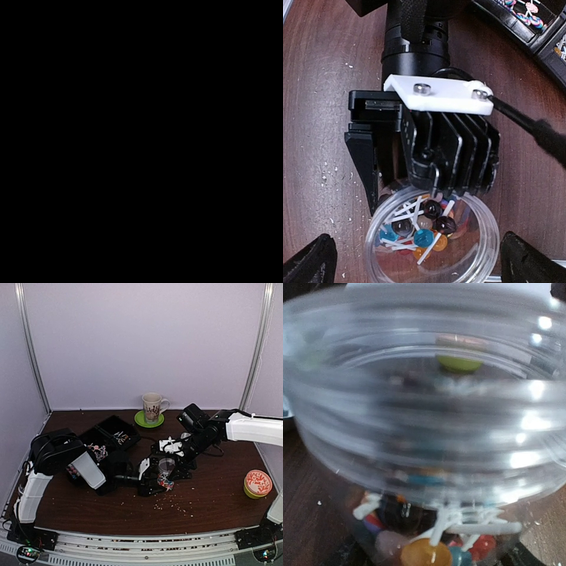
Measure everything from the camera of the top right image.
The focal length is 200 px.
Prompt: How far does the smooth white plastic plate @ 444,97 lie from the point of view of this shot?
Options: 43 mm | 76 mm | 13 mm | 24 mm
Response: 76 mm

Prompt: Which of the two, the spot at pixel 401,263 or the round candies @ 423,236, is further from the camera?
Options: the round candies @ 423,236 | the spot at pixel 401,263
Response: the spot at pixel 401,263

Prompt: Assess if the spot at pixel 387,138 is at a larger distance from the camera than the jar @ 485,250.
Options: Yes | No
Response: Yes

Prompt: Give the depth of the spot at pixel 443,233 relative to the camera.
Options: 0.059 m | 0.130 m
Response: 0.130 m

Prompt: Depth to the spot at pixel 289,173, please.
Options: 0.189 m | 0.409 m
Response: 0.189 m

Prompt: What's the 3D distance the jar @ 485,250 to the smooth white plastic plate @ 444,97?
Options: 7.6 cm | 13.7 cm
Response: 7.6 cm

